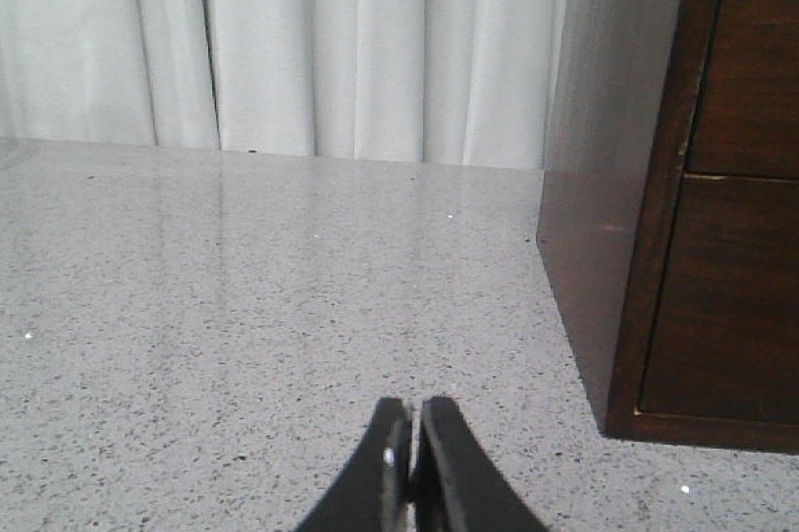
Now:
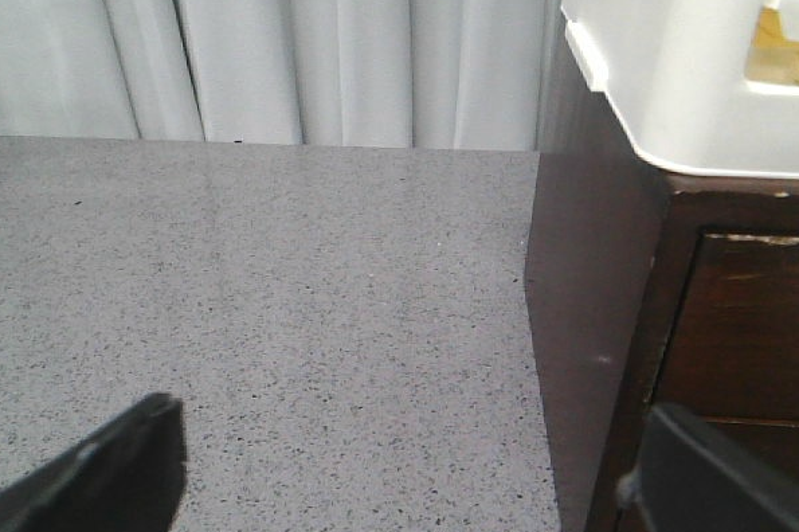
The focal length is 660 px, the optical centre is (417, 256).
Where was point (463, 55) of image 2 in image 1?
[474, 68]
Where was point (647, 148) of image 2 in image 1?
out of view
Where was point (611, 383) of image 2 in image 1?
[644, 151]
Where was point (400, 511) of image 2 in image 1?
[412, 382]
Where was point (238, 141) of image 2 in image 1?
[252, 151]
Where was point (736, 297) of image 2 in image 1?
[770, 12]
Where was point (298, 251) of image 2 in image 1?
[308, 217]
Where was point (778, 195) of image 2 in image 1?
out of view
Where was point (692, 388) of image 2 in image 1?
[729, 137]
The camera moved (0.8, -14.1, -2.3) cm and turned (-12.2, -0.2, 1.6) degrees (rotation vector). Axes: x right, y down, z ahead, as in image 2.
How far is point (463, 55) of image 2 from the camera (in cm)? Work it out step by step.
Match in image 1: (474, 68)
Lens distortion: small
Without the rotation = (474, 68) rotated by (12.2, 0.2, -1.6) degrees = (474, -98)
Shift in y = -98 − 55 = -153 px
Pixels from centre = -98 − 256 = -354 px
Depth = (focal length × move down − pixels from centre × move ahead) / shift = (660 × (-14.1) − (-354) × (-2.3)) / (-153) = (-9306 − 814.2) / (-153) = -10120.2 / (-153) = 66.1 cm
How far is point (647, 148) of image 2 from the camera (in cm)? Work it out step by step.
Match in image 1: out of view, so can't triangulate
Depth ≈ 21.9 cm
